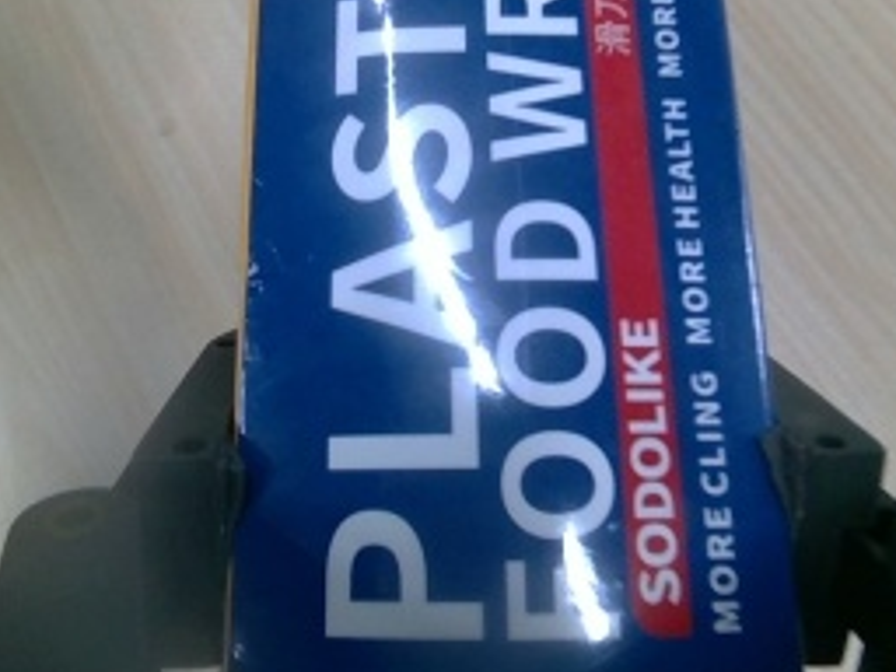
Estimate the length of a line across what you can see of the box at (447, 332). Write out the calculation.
Physical size ≈ 4.5 cm
Edge pixels: (246, 332), (761, 332)
Size in the image = 761 - 246 = 515 px
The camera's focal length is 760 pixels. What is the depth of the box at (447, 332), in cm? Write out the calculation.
Distance = focal length · physical size / size in the image = 760 · 4.5 / 515 = 6.6 cm
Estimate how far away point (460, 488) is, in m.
0.063
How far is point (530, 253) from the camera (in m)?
0.067
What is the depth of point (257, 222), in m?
0.069
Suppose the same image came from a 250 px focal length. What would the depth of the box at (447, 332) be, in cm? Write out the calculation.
Distance = focal length · physical size / size in the image = 250 · 4.5 / 515 = 2.2 cm
